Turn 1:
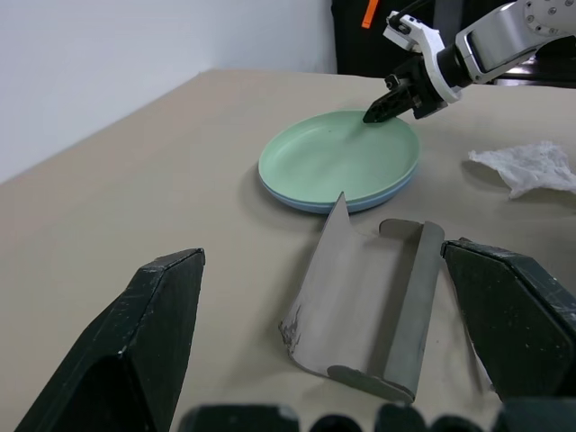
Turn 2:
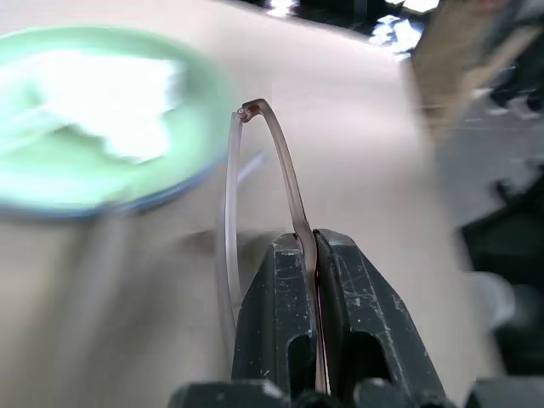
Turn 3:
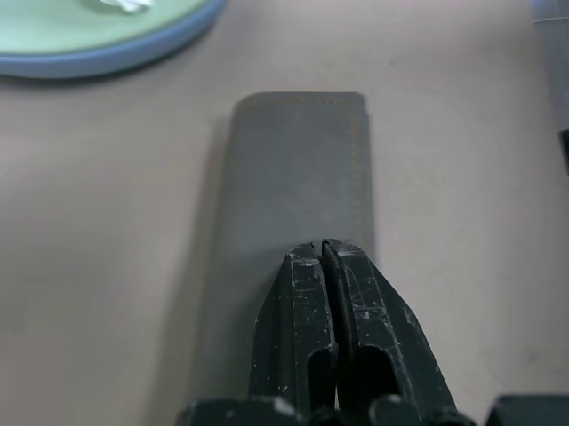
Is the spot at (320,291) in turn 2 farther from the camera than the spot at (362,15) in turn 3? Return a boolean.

False

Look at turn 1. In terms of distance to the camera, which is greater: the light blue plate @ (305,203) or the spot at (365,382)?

light blue plate @ (305,203)

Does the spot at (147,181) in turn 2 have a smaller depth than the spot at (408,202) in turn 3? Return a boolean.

False

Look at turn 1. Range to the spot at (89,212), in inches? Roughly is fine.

17

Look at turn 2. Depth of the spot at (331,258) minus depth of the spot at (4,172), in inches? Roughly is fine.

-5

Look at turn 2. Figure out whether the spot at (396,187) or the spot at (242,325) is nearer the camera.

spot at (242,325)

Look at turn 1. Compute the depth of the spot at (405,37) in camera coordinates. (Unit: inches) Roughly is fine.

16

